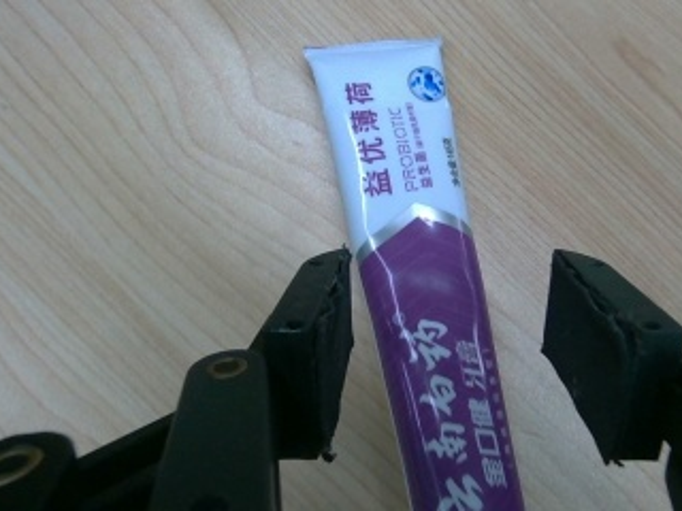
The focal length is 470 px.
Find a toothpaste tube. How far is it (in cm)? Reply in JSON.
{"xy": [382, 86], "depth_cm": 14.4}
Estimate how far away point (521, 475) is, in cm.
13.9
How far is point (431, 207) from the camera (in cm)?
13.3
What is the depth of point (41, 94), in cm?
15.2
